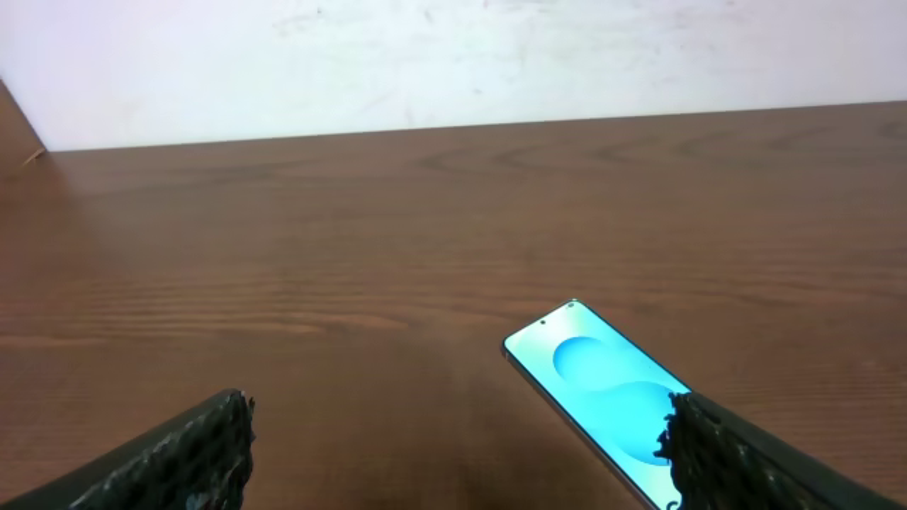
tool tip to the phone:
20.1 centimeters
